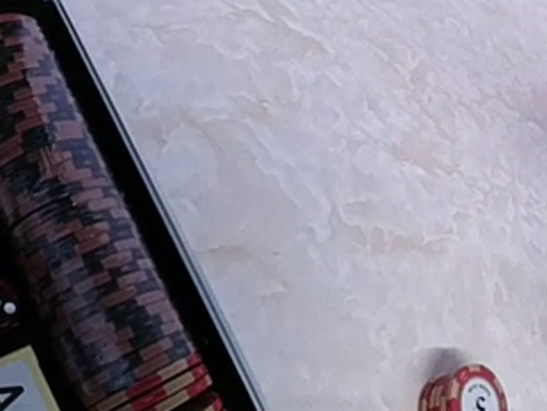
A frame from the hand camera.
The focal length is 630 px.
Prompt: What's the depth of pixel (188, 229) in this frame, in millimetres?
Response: 239 millimetres

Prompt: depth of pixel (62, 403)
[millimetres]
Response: 167 millimetres

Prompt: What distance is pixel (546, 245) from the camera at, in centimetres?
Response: 36.5 centimetres

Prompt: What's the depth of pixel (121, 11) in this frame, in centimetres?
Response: 26.9 centimetres

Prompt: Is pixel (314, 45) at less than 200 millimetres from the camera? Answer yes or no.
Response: no

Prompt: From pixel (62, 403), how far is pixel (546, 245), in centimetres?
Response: 30.5 centimetres

